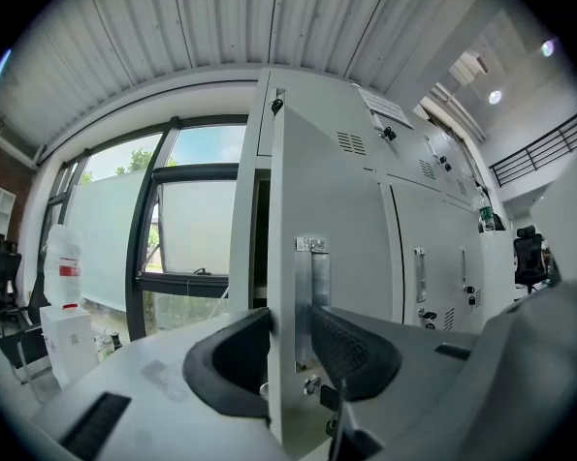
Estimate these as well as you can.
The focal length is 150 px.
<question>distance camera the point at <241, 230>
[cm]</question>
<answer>roughly 21.6 centimeters</answer>
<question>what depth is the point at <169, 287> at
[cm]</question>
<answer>roughly 74.2 centimeters</answer>
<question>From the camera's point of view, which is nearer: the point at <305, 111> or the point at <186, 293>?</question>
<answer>the point at <305, 111></answer>
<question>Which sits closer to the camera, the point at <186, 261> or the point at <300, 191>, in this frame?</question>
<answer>the point at <300, 191></answer>
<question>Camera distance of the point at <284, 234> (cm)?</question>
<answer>roughly 10.6 centimeters</answer>
